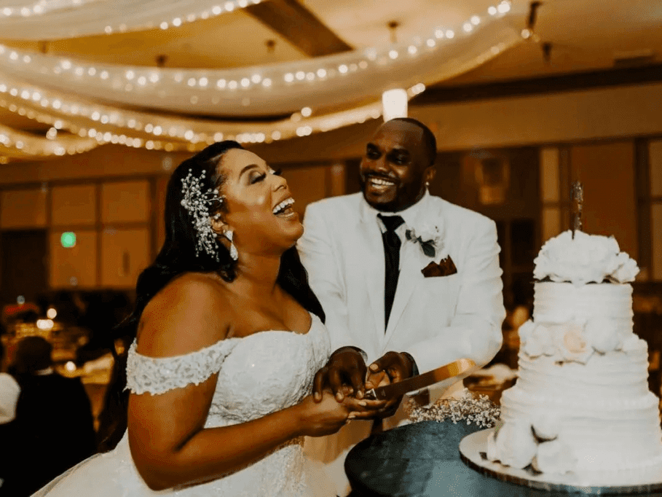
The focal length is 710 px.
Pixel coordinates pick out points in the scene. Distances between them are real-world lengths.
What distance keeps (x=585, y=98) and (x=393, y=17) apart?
3.27m

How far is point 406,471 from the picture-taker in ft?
5.40

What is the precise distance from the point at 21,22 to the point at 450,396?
8.46 ft

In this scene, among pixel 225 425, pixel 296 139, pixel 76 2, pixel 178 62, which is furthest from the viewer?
pixel 296 139

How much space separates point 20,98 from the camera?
4.65 m

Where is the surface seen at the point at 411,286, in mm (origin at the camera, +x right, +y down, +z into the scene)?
(285, 136, 2515)

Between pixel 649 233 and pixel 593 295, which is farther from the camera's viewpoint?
pixel 649 233

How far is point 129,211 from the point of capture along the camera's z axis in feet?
36.3

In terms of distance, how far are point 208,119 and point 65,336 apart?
3570 millimetres

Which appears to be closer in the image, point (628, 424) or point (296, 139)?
point (628, 424)

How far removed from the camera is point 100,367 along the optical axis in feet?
19.7

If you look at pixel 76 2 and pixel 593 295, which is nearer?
pixel 593 295

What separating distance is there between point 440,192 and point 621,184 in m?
2.14

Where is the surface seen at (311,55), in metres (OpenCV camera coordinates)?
(-0.19, -1.88, 6.91)

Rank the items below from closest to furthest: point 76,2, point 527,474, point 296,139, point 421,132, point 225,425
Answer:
point 527,474
point 225,425
point 421,132
point 76,2
point 296,139

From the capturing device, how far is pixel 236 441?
1.77m

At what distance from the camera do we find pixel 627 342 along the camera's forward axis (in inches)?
62.6

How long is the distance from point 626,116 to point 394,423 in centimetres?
680

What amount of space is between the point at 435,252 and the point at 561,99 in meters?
6.54

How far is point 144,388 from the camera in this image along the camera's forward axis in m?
1.71

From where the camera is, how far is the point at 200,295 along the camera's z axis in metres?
1.79

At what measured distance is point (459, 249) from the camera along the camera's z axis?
2.61 metres

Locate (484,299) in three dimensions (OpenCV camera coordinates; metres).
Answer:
(0.56, 0.18, 2.55)
